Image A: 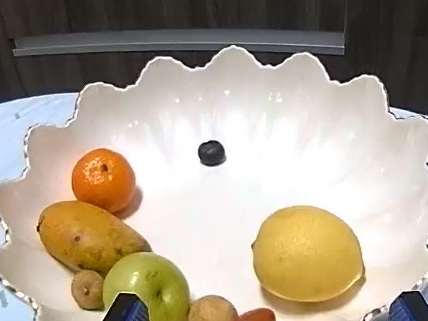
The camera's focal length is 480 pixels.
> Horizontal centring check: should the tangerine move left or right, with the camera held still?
Right.
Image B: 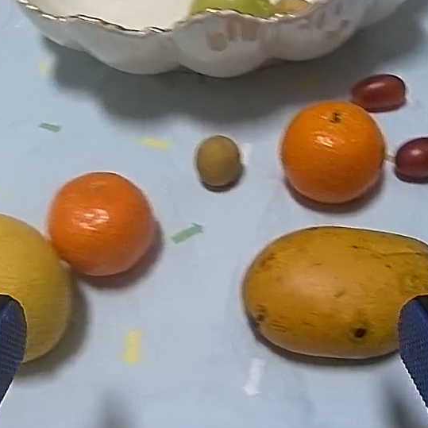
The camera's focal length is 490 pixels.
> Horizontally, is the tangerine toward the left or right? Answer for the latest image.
Right.
